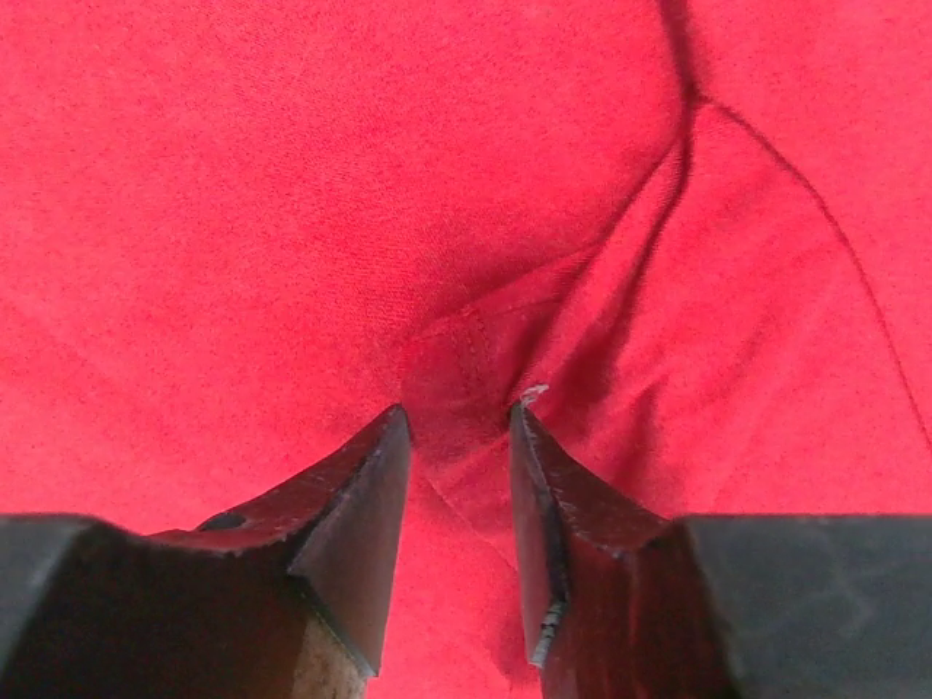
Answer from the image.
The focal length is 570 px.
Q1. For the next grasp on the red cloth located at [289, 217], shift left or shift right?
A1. left

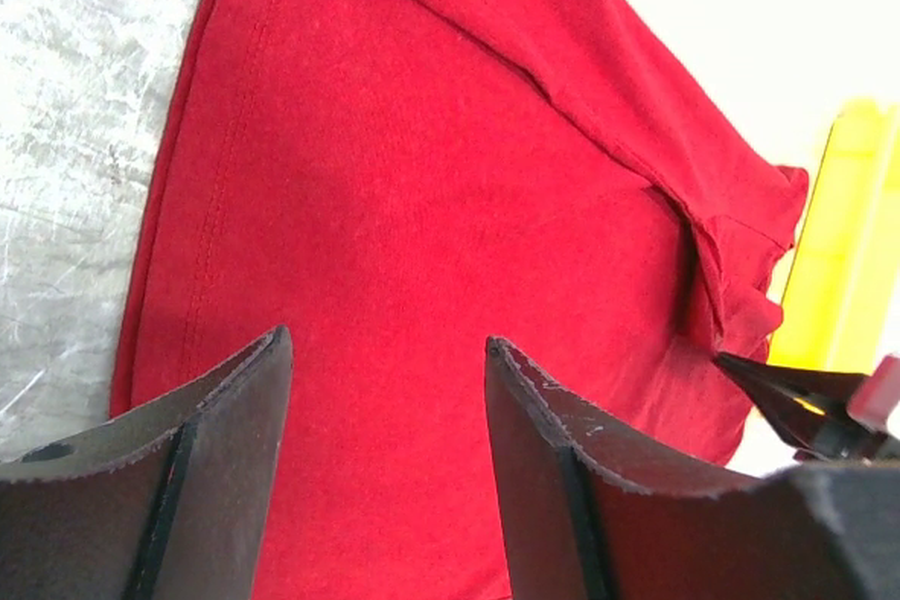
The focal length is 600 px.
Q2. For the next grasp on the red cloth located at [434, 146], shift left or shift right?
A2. right

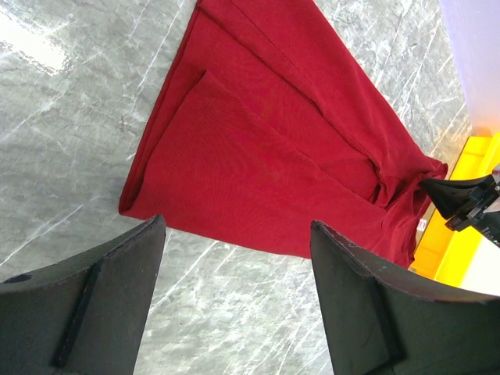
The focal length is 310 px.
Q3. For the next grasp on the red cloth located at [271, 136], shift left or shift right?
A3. right

